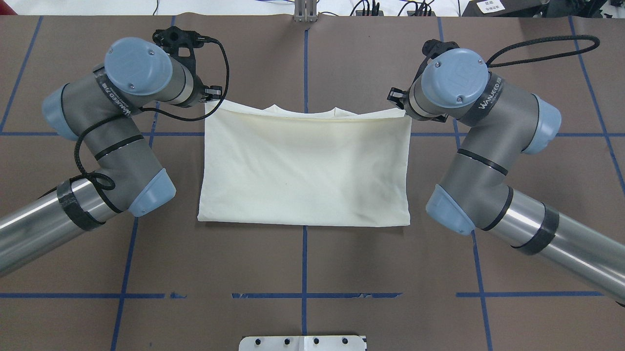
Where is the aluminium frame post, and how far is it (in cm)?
(305, 10), 99.1 cm
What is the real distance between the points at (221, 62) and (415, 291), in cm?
79.5
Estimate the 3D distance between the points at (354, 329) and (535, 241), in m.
0.420
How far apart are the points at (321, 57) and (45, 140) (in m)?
0.766
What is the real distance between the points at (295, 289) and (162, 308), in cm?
29.0
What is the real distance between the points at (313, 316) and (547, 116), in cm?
57.2
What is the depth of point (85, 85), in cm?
47.8
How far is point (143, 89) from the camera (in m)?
0.470
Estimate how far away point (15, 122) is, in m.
0.894
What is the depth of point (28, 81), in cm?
93.8
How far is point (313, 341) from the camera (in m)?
0.712
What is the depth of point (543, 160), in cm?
88.0
